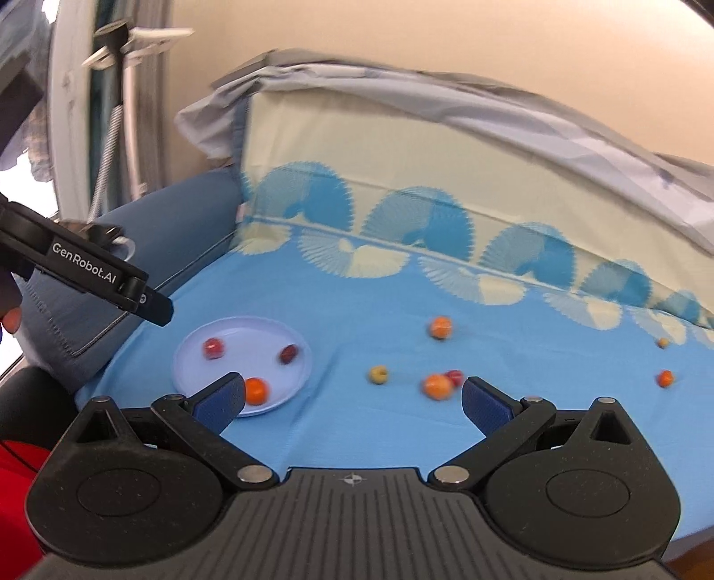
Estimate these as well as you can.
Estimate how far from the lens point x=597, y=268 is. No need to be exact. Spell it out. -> Seven hundred eight millimetres
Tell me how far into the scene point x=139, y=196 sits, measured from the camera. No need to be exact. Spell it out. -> Eight hundred thirty-two millimetres
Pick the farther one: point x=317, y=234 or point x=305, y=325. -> Point x=317, y=234
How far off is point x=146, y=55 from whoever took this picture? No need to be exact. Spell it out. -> Five hundred ninety millimetres
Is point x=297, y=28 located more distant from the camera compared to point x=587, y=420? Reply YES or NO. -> YES
